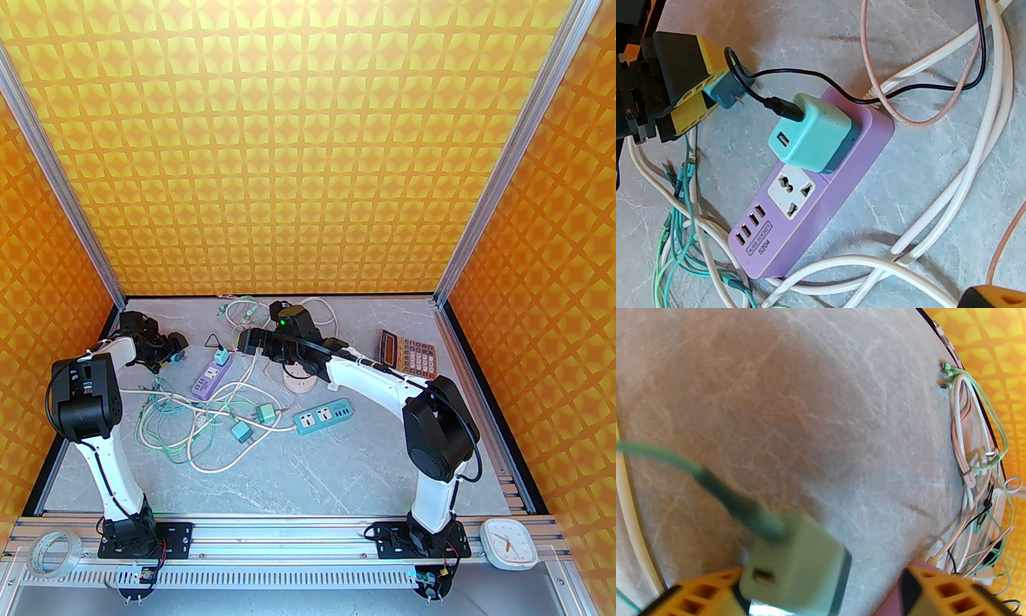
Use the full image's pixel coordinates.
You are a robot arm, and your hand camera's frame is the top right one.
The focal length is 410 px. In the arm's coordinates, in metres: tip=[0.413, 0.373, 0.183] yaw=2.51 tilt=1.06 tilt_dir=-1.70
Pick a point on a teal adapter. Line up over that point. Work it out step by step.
Teal adapter: at (812, 139)
Going straight down, the gripper lands at: (967, 266)
Error right in the image ≈ -0.066 m
Error up in the image ≈ 0.082 m
Image right, in the arm's axes = (cos(yaw), sin(yaw)) = (cos(2.51), sin(2.51)) = (-0.807, 0.590)
Image up, in the arm's axes = (-sin(yaw), cos(yaw)) = (-0.590, -0.807)
Move = error right · image right + error up · image up = -0.066 · (-0.807, 0.590) + 0.082 · (-0.590, -0.807) = (0.005, -0.105) m
Goal = tip + move = (0.413, 0.373) + (0.005, -0.105) = (0.418, 0.268) m
Distance to move = √(0.005² + (-0.105)²) = 0.105 m
Lined up already (within 0.02 m)? 0.105 ≥ 0.02, so no
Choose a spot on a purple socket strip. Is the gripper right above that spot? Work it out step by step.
Purple socket strip: at (831, 188)
Going straight down, the gripper lands at: (967, 266)
Error right in the image ≈ -0.085 m
Error up in the image ≈ 0.062 m
Image right, in the arm's axes = (cos(yaw), sin(yaw)) = (cos(2.51), sin(2.51)) = (-0.807, 0.590)
Image up, in the arm's axes = (-sin(yaw), cos(yaw)) = (-0.590, -0.807)
Move = error right · image right + error up · image up = -0.085 · (-0.807, 0.590) + 0.062 · (-0.590, -0.807) = (0.032, -0.100) m
Goal = tip + move = (0.413, 0.373) + (0.032, -0.100) = (0.445, 0.273) m
Distance to move = √(0.032² + (-0.100)²) = 0.105 m
Lined up (within 0.02 m)? 0.105 ≥ 0.02, so no
